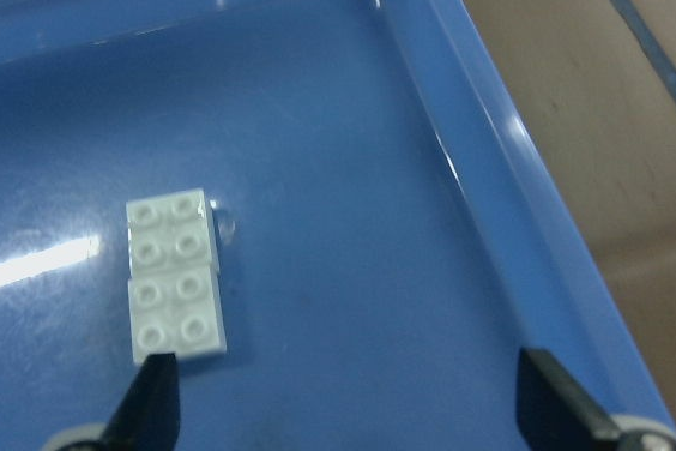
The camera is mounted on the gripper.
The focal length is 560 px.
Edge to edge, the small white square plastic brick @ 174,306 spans 3.3 centimeters.
